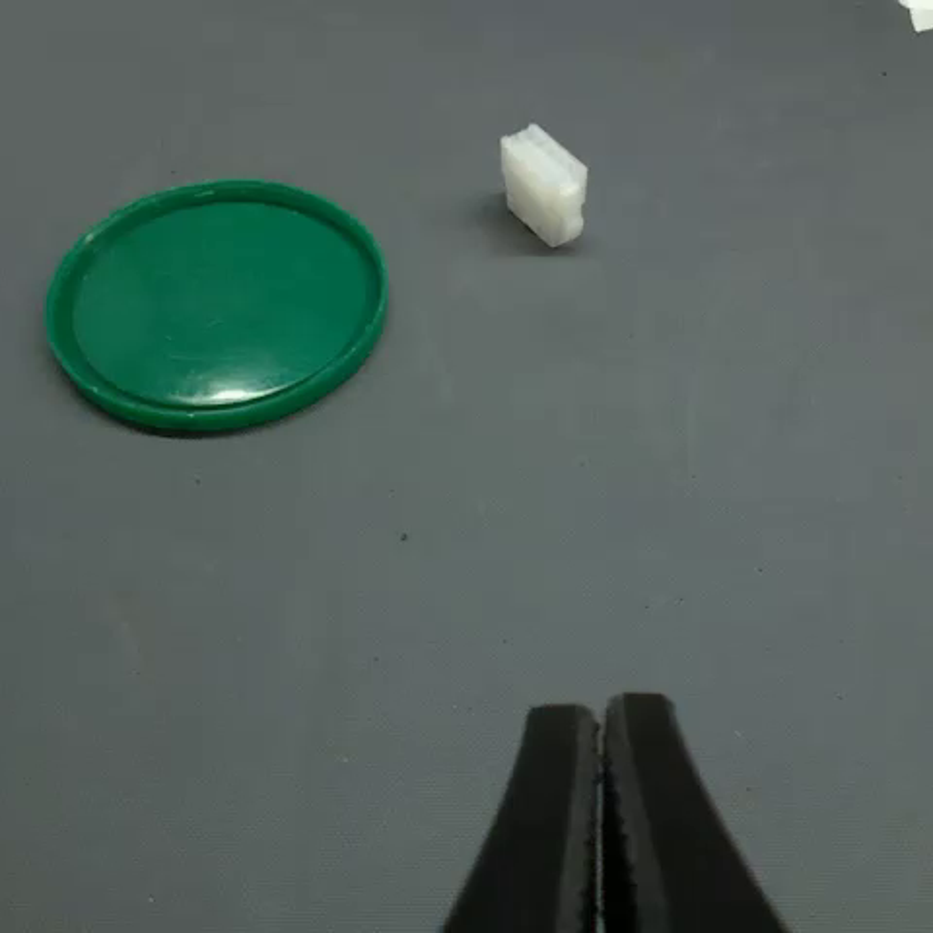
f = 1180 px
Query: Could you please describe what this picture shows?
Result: The picture shows a round green lid and a small white block-like piece on a grey surface, with the dark tips of a gripper at the bottom.
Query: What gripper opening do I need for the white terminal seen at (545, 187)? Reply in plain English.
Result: About 3.3 cm, judging by the image.
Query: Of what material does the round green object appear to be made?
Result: Glossy plastic
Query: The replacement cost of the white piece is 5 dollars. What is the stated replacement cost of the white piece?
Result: The stated replacement cost is 5 dollars.
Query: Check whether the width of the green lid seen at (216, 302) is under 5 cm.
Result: no
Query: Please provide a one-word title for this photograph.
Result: Lid
